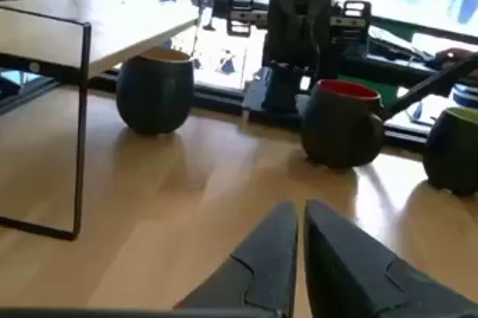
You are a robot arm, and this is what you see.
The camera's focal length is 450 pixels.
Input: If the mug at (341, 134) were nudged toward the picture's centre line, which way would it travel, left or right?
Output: left
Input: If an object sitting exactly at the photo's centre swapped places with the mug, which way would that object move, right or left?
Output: right
